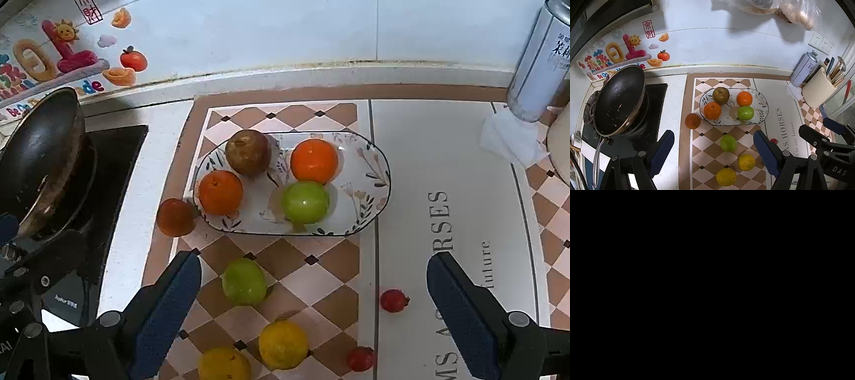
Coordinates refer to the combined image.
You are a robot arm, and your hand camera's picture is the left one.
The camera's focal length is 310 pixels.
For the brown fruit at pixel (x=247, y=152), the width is 65 millimeters.
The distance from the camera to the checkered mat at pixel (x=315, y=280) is 371 millimeters.
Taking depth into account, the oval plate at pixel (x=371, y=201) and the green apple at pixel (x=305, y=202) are 95 millimeters apart.
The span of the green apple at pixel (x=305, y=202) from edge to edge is 59 millimeters.
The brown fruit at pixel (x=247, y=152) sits 406 millimeters from the camera.
